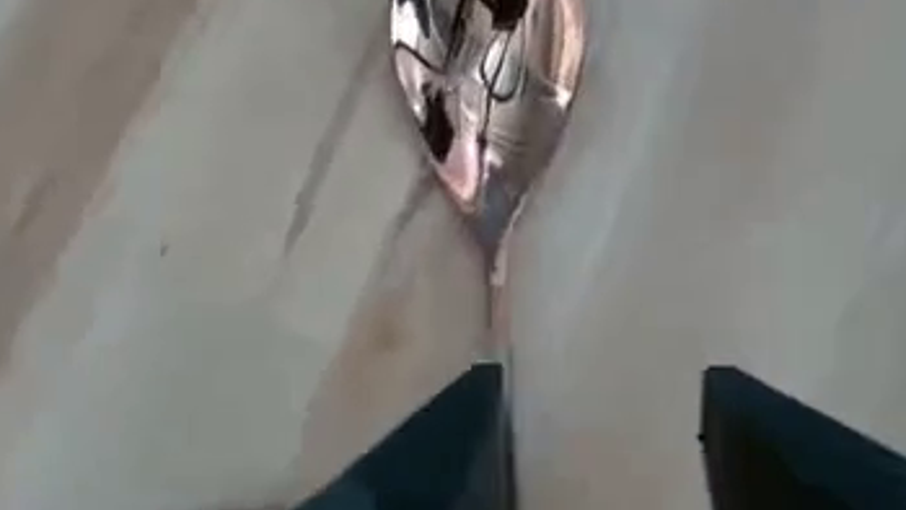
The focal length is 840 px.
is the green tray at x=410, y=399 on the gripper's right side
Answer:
There isn't a green tray in this view.
